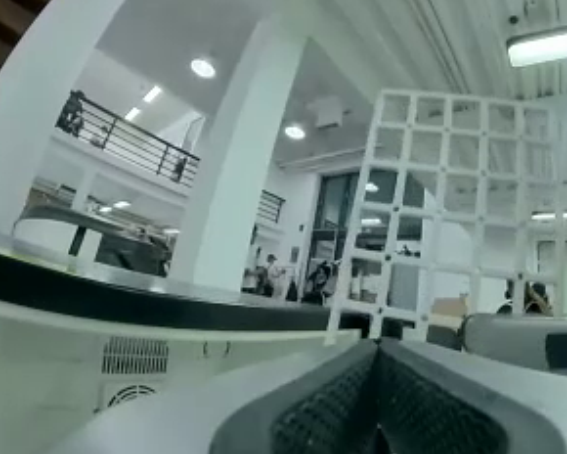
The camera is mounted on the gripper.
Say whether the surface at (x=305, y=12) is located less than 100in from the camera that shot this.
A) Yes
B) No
A)
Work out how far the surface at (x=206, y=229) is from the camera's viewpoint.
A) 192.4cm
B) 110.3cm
B)
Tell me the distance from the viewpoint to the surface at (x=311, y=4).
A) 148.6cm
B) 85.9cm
A)
